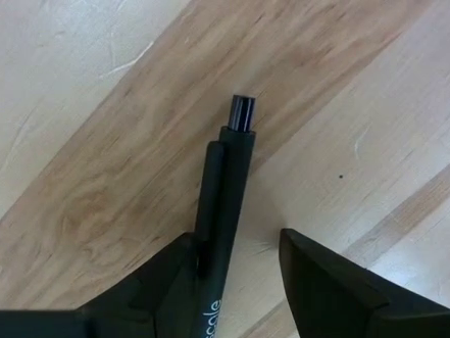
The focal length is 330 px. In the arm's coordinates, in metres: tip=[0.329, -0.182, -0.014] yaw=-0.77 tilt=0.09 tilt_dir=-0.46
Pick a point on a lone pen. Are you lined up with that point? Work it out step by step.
Lone pen: pixel (221, 214)
Spot straight below the gripper: (234, 244)
Gap right in the image ≈ -0.005 m
Gap up in the image ≈ 0.016 m
Image right, in the arm's axes = (cos(yaw), sin(yaw)) = (cos(-0.77), sin(-0.77)) = (0.718, -0.696)
Image up, in the arm's axes = (-sin(yaw), cos(yaw)) = (0.696, 0.718)
Move = gap right × image right + gap up × image up = -0.005 × (0.718, -0.696) + 0.016 × (0.696, 0.718) = (0.008, 0.015) m
Target = tip + move = (0.329, -0.182) + (0.008, 0.015) = (0.337, -0.167) m
Length of the move = √(0.008² + 0.015²) = 0.017 m
Lined up (within 0.02 m)? 0.017 < 0.02, so yes
